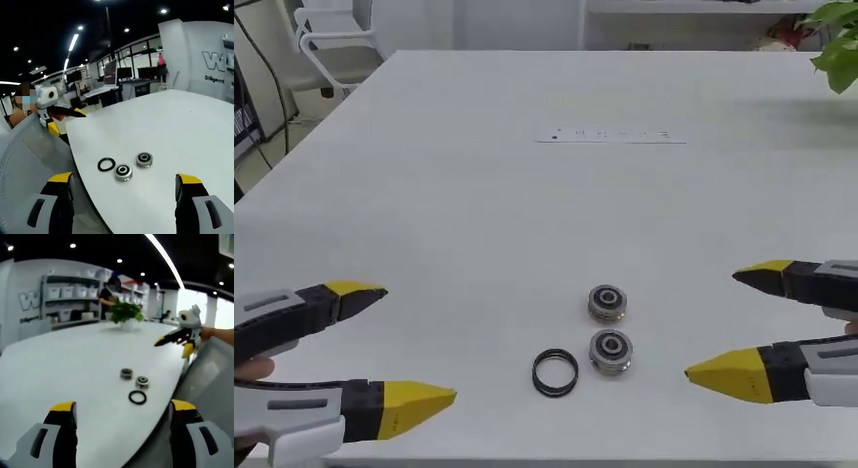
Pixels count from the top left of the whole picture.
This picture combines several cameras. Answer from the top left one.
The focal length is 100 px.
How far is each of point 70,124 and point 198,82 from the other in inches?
52.84

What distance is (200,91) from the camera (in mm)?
888

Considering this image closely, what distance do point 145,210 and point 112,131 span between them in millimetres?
310

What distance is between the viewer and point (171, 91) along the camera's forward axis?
0.943m

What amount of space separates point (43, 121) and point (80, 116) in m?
0.134

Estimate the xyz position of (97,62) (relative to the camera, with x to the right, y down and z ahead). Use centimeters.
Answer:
(-110.8, -297.6, 495.5)

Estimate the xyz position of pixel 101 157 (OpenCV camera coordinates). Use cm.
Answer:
(-4.6, 11.5, 27.9)

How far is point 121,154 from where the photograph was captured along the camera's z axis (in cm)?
27.8

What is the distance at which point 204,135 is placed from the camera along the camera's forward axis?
0.265m

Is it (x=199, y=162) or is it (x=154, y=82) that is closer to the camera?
(x=199, y=162)

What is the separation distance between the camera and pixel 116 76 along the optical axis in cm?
73.8

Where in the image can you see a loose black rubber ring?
[107,164]

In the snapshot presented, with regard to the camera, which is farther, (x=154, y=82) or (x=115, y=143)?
(x=154, y=82)

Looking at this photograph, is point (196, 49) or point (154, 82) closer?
point (196, 49)

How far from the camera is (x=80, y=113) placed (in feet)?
1.120

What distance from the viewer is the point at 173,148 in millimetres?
257

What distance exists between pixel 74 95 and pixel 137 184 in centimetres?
388.4

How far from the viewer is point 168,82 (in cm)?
216.6
